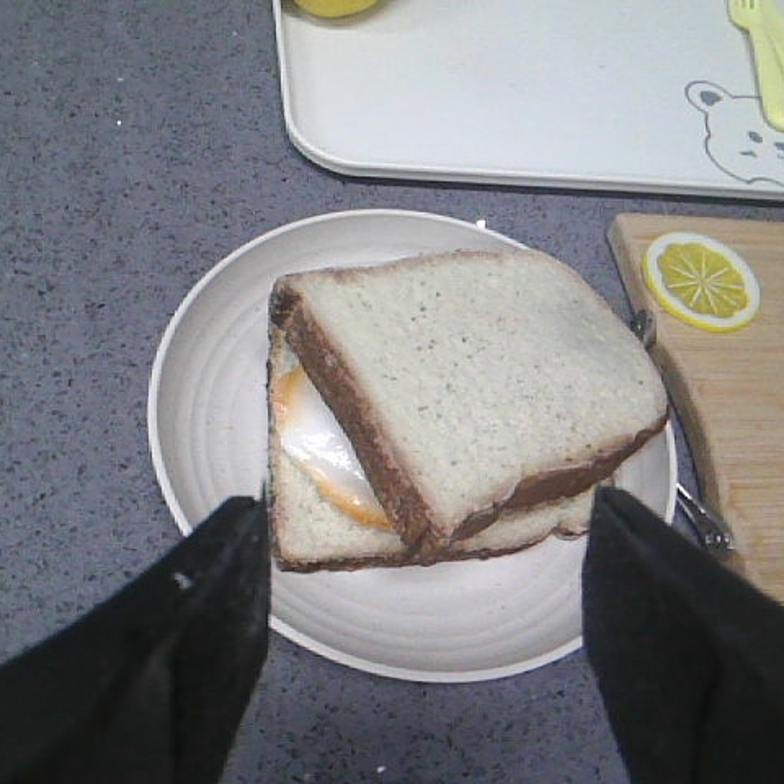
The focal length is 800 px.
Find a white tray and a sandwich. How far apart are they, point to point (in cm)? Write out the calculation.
White tray: at (559, 93), depth ≈ 47.8 cm
Sandwich: at (458, 392), depth ≈ 27.2 cm
Difference across the image ≈ 18.2 cm
Depth difference = 47.8 - 27.2 = 20.6 cm
Total distance = √(difference across the image² + depth difference²) = √(18.2² + 20.6²) = 27.5 cm
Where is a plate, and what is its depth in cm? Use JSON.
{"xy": [461, 621], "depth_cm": 27.9}
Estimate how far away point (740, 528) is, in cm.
31.4
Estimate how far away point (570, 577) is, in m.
0.298
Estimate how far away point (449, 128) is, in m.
0.436
